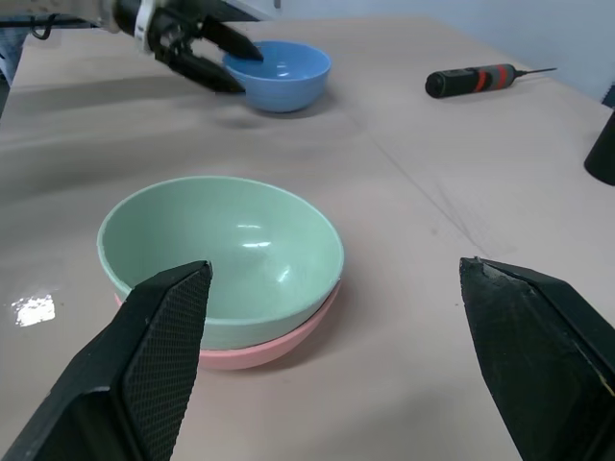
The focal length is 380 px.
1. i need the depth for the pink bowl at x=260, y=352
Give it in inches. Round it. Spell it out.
Eight inches.
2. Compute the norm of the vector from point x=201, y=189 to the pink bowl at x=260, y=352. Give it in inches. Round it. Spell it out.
Five inches.
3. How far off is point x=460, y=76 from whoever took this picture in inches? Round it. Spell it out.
Twenty-one inches.
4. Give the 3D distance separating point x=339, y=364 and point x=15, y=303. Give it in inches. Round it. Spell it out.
Nine inches.
